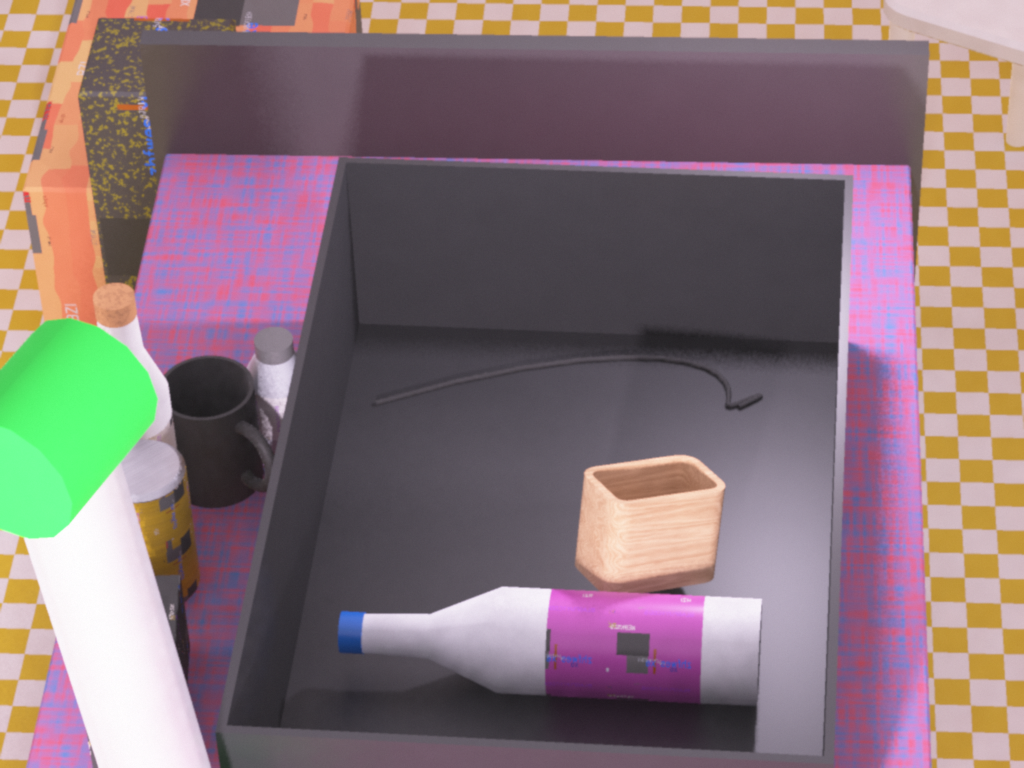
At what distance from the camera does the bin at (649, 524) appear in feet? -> 7.9
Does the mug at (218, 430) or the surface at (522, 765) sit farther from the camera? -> mug at (218, 430)
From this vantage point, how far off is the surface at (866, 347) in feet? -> 8.8
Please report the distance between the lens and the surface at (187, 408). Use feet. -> 8.5
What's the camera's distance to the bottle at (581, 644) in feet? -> 7.7
